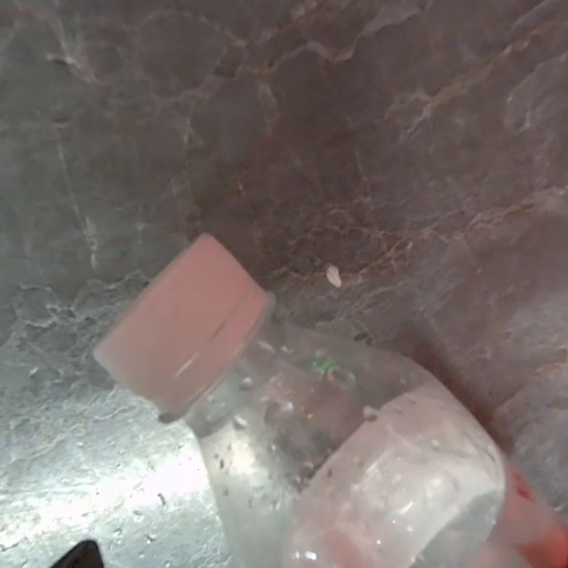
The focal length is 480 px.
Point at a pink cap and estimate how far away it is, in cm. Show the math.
Pixel: (176, 340)
Edges: (144, 290), (227, 365)
Apparent size = √((227 - 144)² + (365 - 290)²) = 112 px
Real size ≈ 2.0 cm
Depth = focal length × real size / apparent size = 480 × 2.0 / 112 = 8.6 cm
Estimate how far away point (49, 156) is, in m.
0.115
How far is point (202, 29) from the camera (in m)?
0.114
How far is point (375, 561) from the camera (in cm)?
9.0
